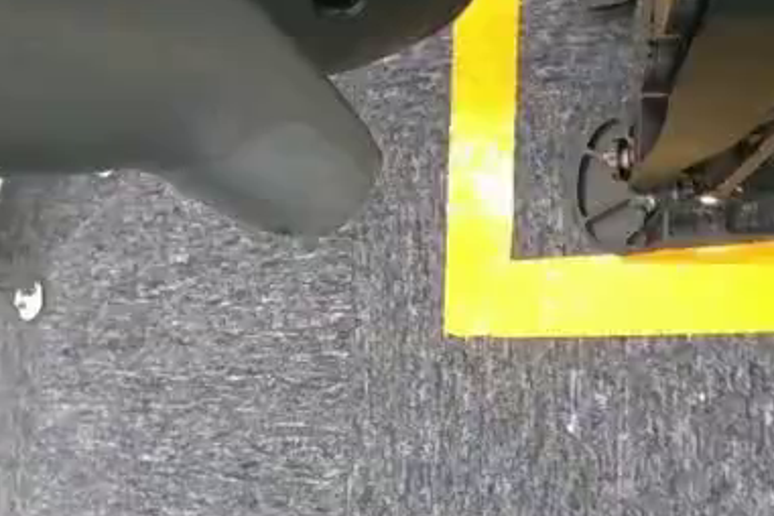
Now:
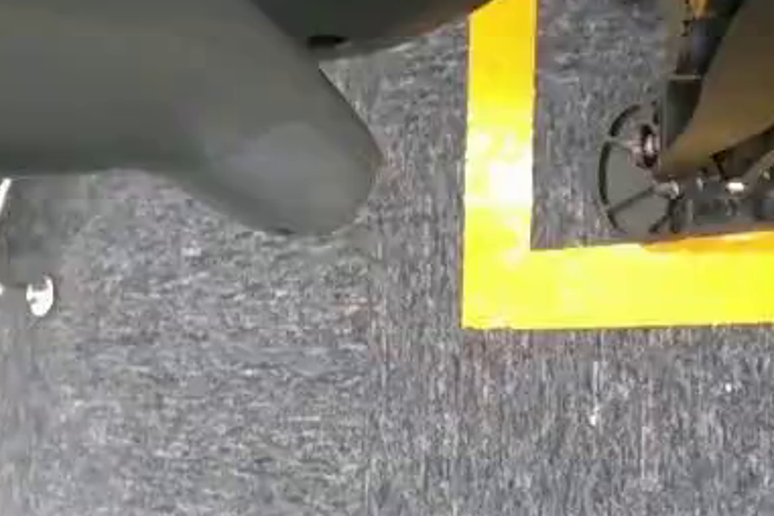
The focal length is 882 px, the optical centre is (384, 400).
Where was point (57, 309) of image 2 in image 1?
[45, 314]
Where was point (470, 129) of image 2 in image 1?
[452, 140]
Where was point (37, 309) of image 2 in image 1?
[25, 314]
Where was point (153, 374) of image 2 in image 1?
[139, 379]
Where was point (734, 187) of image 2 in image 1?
[707, 201]
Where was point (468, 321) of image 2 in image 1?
[450, 330]
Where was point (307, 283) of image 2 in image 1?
[293, 290]
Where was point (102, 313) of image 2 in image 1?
[90, 318]
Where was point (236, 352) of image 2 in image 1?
[222, 358]
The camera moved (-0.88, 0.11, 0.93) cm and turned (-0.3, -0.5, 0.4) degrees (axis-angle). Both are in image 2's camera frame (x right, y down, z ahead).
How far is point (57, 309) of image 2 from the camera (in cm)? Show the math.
Match in image 1: (45, 314)
Lens distortion: small
Without the rotation = (45, 314) rotated by (0.3, 0.5, -0.4) degrees = (53, 312)
Disparity in x = 53 - 57 = -4 px, too small to triangulate
Depth ~ 101.5 cm
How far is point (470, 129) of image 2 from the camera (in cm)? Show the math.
Match in image 1: (452, 140)
Lens distortion: small
Without the rotation = (452, 140) rotated by (0.3, 0.5, -0.4) degrees = (458, 134)
Disparity in x = 458 - 470 = -12 px
Pixels from centre = 458 - 384 = 74 px
Depth = (focal length * move right - pixels from centre * move ahead) / disparity = (882 * (-0.88) - 74 * 0.93) / (-12) = (-776.16 - 68.82) / (-12) = -844.98 / (-12) = 70.4 cm
